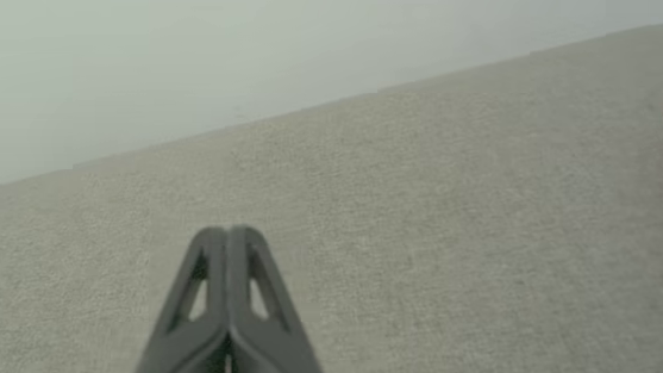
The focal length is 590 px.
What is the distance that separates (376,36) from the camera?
0.652 metres

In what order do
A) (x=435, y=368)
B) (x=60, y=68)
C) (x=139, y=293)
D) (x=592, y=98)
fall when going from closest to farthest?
(x=435, y=368)
(x=139, y=293)
(x=592, y=98)
(x=60, y=68)

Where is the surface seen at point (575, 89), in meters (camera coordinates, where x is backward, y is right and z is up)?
(-0.426, 0.160, 0.064)

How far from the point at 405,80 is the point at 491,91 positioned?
0.774 ft

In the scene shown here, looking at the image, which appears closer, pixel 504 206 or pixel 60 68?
pixel 504 206

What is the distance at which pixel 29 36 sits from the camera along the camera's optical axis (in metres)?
0.620

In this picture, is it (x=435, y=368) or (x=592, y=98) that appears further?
(x=592, y=98)

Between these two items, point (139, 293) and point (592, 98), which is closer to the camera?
point (139, 293)

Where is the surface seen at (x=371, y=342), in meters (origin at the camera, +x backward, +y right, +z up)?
(-0.268, 0.018, -0.070)

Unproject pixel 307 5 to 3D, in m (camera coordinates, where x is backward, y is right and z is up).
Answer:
(-0.629, -0.027, 0.192)

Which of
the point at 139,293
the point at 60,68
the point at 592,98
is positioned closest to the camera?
the point at 139,293

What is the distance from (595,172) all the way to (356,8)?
0.361m

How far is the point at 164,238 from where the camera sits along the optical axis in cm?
36.7

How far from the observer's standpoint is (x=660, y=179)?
330mm

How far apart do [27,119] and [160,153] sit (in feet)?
0.979

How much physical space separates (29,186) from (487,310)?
42.2cm

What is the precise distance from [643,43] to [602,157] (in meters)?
0.176

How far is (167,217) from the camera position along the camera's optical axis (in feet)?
1.283

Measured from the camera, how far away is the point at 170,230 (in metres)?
0.373

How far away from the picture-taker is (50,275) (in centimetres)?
36.0

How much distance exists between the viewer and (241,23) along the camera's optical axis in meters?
0.632

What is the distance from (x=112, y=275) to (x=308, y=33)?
389mm

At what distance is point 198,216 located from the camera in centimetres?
38.1
